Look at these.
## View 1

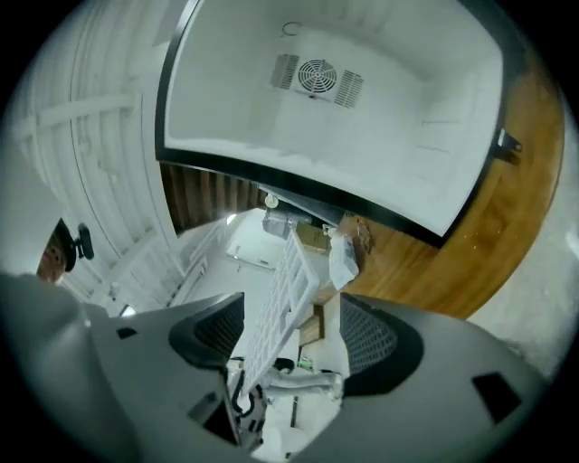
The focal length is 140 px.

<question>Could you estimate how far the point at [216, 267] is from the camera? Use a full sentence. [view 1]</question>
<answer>The distance between the lens and the point at [216, 267] is 3.16 metres.</answer>
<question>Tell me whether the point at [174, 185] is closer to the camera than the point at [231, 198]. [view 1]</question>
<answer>Yep</answer>
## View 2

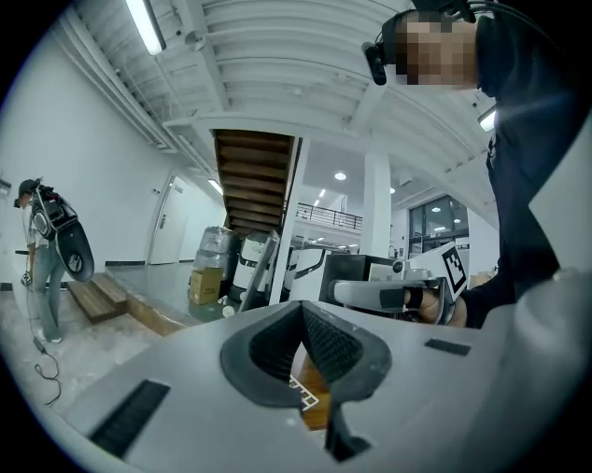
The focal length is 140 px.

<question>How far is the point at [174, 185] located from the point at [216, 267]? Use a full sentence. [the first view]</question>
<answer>The segment joining the point at [174, 185] and the point at [216, 267] has a length of 2.22 metres.</answer>
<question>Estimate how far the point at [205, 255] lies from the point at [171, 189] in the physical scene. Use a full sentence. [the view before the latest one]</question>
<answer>The distance from the point at [171, 189] to the point at [205, 255] is 1.92 metres.</answer>
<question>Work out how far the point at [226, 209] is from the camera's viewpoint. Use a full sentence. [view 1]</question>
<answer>The distance between the lens and the point at [226, 209] is 2.68 metres.</answer>
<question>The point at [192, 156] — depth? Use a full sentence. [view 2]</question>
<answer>The distance from the camera to the point at [192, 156] is 2.13 metres.</answer>
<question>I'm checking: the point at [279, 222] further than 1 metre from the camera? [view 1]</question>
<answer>Yep</answer>
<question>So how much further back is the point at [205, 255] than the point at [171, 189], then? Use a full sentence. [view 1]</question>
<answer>With the point at [171, 189] set to zero depth, the point at [205, 255] sits at 1.45 metres.</answer>
